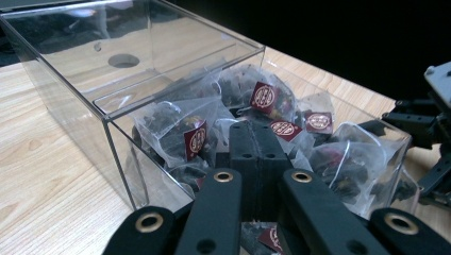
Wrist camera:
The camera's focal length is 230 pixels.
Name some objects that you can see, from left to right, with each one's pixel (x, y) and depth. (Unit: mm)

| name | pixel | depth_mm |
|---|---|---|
| clear acrylic box | [92, 65] | 290 |
| tea bag | [178, 132] | 131 |

